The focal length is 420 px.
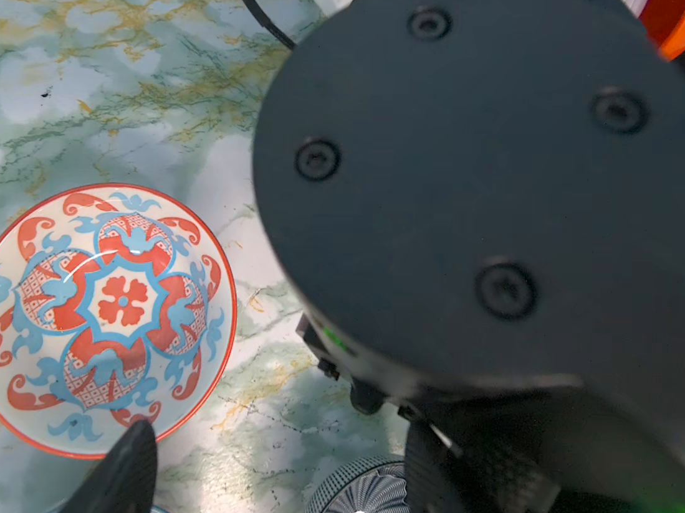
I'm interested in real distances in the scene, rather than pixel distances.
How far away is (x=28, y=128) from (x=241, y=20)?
0.15m

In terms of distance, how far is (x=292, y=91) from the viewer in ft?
0.21

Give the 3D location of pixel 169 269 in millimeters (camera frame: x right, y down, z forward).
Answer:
(-106, 7, 244)

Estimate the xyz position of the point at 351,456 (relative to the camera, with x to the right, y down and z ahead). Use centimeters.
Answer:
(0.3, 12.6, 30.9)

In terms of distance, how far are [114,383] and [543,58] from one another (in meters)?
0.25

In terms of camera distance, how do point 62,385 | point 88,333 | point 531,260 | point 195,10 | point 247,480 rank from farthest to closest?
point 247,480, point 195,10, point 88,333, point 62,385, point 531,260

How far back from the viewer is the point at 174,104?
0.25 m

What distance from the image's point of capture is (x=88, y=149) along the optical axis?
23.1 centimetres

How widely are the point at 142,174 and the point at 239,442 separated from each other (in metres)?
0.17

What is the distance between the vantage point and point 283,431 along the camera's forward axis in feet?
0.95

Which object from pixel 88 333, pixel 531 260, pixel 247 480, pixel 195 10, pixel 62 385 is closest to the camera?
pixel 531 260

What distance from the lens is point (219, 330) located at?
221 mm

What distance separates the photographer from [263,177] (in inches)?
2.32

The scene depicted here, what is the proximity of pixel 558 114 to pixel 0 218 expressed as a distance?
0.900 ft

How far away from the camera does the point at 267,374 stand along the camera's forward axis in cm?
28.3

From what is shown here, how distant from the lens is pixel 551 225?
0.06 metres

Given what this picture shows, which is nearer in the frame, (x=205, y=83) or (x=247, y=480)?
(x=205, y=83)

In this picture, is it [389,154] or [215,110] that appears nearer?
[389,154]

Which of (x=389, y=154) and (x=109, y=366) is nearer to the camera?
(x=389, y=154)

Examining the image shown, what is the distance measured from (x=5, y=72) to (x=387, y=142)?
26.8 centimetres

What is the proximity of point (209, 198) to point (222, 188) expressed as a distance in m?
0.01

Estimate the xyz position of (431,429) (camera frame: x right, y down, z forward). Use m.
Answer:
(0.018, 0.034, 0.098)

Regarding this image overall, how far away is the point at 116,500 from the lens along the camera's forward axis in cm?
7.1
